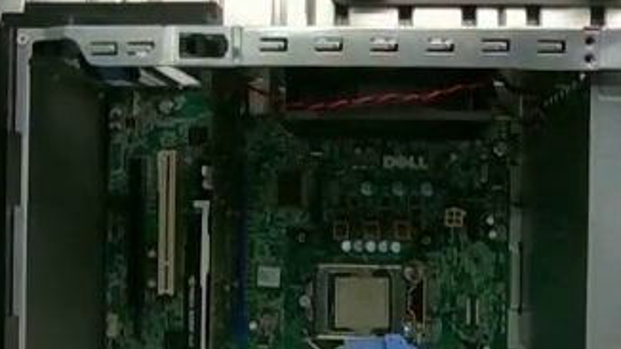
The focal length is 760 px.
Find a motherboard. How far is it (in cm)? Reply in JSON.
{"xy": [275, 235], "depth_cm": 45.4}
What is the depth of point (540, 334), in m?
0.398
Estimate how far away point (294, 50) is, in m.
0.298
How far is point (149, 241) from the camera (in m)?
0.452
